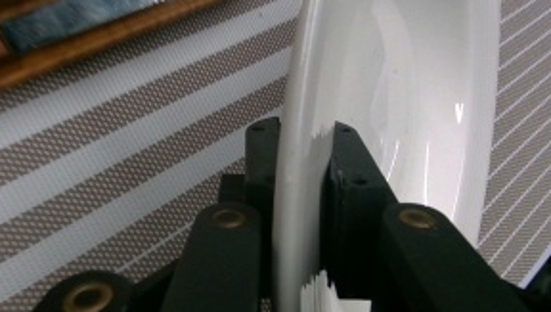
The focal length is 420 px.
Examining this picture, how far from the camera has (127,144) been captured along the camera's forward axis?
157mm

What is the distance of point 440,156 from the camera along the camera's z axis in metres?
0.193

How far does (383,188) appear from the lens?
7.8 cm

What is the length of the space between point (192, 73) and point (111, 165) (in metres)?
0.050

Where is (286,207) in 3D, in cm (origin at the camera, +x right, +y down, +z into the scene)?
(0.2, 0.9, 7.2)

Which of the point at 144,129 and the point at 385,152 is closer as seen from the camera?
the point at 144,129

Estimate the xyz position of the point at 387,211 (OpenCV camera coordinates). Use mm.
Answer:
(20, 10, 76)

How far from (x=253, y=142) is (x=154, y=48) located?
0.290ft

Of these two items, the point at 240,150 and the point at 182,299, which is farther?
the point at 240,150

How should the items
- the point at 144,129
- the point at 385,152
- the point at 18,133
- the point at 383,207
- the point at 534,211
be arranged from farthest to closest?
the point at 534,211, the point at 385,152, the point at 144,129, the point at 18,133, the point at 383,207

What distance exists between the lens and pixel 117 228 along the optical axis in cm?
15.2

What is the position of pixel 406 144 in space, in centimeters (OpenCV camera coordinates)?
(5.9, -0.5, 18.8)

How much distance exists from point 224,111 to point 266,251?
108 mm

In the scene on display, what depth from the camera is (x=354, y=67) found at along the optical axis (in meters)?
0.167

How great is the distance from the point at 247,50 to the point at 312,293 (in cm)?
12.9

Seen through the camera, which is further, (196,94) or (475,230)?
(475,230)

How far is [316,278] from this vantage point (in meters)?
0.083

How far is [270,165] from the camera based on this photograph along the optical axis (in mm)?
88

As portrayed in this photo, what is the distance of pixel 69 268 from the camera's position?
0.144m

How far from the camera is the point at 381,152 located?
0.180 meters

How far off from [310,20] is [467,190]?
15.6cm

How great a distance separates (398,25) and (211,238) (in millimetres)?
144

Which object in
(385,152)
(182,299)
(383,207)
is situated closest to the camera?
(182,299)
